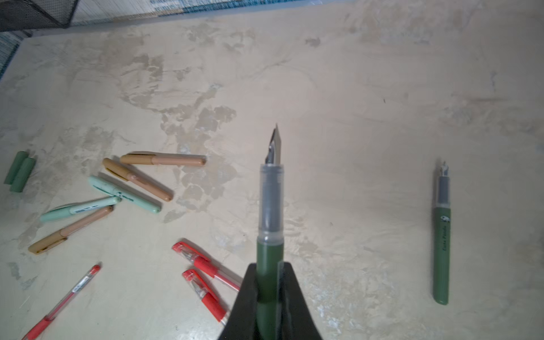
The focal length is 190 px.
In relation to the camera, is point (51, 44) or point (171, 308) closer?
point (171, 308)

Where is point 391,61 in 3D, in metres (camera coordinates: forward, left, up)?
(0.248, -0.158, 0.128)

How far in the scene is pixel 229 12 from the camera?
0.347 meters

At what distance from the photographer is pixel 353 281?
7.58 inches

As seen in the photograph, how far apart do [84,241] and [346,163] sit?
0.379m

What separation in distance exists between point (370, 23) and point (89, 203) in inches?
18.58

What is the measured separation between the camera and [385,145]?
0.221 meters

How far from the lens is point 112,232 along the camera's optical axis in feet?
0.892

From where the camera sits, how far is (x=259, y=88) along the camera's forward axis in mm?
282

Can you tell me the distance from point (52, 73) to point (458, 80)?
28.49 inches

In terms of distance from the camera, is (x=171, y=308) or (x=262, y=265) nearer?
(x=262, y=265)

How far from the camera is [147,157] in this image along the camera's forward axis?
0.923 ft

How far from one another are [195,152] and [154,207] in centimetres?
8.8

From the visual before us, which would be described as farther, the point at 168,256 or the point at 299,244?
the point at 168,256

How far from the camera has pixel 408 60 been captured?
24.3cm

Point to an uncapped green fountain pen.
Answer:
[270, 206]

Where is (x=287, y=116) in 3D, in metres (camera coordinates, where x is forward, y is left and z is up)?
(0.259, -0.024, 0.065)

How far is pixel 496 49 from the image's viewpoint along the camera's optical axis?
22.3 cm
